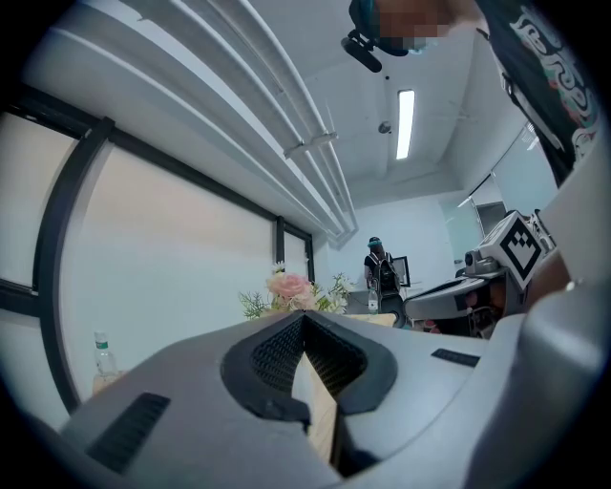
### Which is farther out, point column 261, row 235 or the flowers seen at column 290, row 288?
point column 261, row 235

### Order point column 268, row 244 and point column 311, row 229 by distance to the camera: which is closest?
point column 268, row 244

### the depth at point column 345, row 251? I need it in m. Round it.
roughly 3.2 m

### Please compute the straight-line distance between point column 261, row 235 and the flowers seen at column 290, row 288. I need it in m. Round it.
roughly 1.3 m

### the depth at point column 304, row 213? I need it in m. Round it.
roughly 1.7 m

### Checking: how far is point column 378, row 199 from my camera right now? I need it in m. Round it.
roughly 3.1 m

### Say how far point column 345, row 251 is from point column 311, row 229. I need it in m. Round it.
roughly 1.3 m

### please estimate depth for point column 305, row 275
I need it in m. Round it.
roughly 2.2 m

